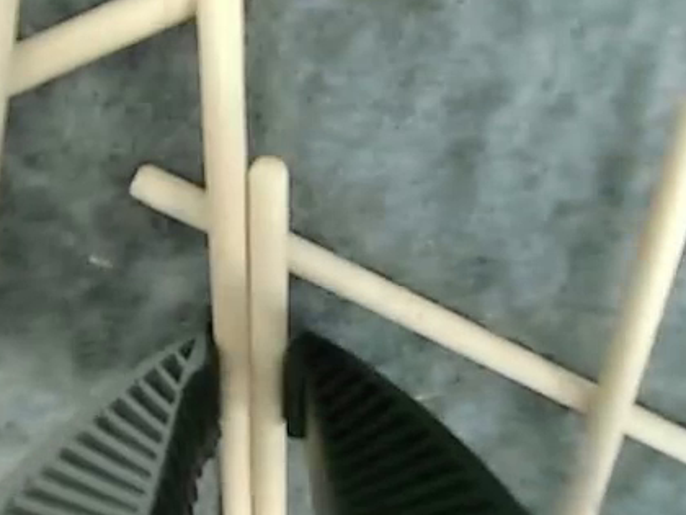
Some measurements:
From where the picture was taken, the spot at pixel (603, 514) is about 6 inches away.
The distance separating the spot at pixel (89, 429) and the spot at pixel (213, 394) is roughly 1 inch.
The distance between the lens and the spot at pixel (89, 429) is 4 inches.
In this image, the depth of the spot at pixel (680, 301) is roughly 5 inches.
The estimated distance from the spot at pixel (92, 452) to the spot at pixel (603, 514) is 4 inches.
